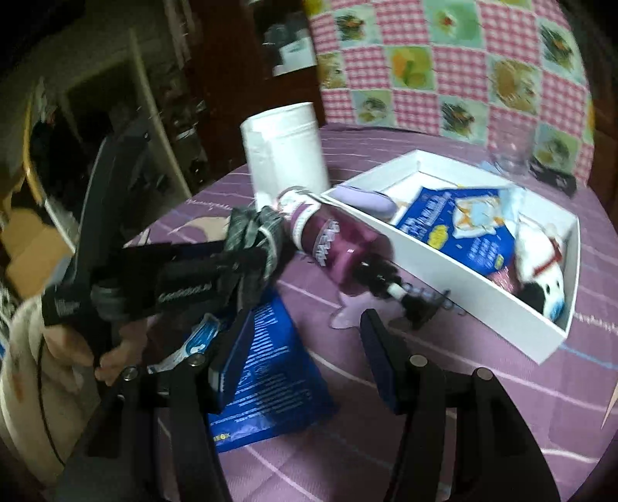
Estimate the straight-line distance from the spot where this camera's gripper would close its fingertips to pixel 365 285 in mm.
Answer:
58

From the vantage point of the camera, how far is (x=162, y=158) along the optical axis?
1.95 m

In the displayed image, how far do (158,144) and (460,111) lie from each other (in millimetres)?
2317

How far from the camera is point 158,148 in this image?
1841mm

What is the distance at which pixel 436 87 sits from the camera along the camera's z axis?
0.38 meters

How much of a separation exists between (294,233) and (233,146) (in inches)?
45.71

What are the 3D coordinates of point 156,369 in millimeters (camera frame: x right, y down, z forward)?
(-135, 104, 165)

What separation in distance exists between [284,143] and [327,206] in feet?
0.30

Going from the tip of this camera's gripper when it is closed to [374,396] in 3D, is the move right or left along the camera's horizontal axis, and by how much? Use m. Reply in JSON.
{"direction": "right", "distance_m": 0.042}

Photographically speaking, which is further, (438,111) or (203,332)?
(438,111)

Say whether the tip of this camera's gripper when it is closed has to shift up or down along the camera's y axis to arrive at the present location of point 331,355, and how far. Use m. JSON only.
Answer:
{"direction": "down", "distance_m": 0.035}

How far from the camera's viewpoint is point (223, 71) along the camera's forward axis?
809 mm

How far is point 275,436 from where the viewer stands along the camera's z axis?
115 mm

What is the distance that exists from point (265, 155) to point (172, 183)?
7.967 ft

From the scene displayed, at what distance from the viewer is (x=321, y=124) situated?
70.5 cm

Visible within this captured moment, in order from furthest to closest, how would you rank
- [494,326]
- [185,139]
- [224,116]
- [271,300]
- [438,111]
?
[185,139] → [224,116] → [438,111] → [271,300] → [494,326]

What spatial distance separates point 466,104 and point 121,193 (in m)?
0.61

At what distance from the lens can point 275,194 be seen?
287 mm

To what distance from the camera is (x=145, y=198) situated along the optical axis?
2.63m

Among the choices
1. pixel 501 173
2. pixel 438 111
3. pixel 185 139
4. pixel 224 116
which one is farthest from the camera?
pixel 185 139

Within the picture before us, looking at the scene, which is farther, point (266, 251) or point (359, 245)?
point (266, 251)

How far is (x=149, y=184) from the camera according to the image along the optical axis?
2.76m

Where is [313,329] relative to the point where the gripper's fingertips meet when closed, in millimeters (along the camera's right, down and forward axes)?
(4, 22, 49)

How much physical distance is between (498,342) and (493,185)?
21.7 cm

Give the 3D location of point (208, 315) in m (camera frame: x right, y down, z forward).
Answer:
(-0.087, 0.054, 0.196)

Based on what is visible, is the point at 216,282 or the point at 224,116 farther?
the point at 224,116

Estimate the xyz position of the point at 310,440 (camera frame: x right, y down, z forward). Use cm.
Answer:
(0.3, 11.4, 11.3)
